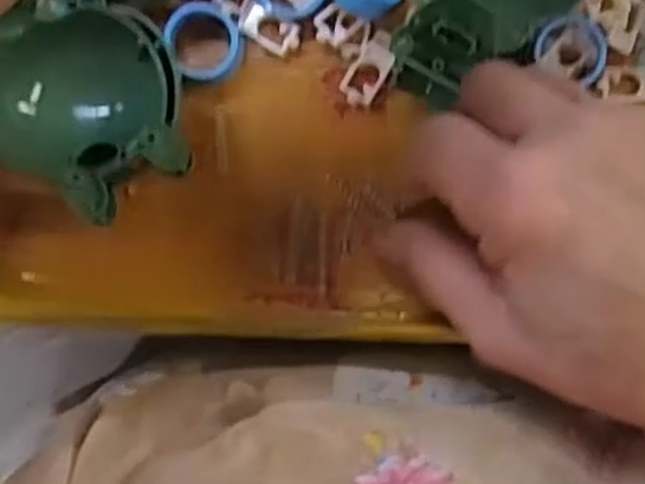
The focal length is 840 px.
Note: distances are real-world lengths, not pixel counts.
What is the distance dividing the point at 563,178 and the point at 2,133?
173 mm

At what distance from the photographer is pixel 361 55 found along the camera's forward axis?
299 mm

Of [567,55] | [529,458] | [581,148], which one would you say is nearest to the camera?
[581,148]

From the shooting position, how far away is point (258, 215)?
301mm

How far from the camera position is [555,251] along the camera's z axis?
0.212 metres

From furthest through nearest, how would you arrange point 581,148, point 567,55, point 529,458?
point 567,55, point 529,458, point 581,148

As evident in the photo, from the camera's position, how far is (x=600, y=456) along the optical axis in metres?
0.272

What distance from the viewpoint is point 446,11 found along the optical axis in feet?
0.925

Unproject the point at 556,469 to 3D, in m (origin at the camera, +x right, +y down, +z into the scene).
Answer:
(0.073, 0.071, 0.257)

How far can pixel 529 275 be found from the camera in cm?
22.0

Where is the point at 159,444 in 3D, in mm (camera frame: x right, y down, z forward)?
(-56, 70, 303)

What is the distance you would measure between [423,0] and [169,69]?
8.6cm

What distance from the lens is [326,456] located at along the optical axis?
0.255 metres

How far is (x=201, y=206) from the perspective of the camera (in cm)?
30.6

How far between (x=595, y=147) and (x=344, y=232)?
0.110 m

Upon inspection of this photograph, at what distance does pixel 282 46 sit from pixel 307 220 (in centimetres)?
6.3

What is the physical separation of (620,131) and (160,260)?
170 mm

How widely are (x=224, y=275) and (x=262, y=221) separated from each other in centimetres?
2.4

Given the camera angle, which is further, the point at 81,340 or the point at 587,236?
the point at 81,340

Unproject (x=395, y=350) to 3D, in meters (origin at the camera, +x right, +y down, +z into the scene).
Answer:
(0.028, 0.041, 0.316)

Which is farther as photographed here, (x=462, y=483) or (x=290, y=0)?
(x=290, y=0)

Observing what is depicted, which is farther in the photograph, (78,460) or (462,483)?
(78,460)

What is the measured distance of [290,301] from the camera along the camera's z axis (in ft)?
0.996
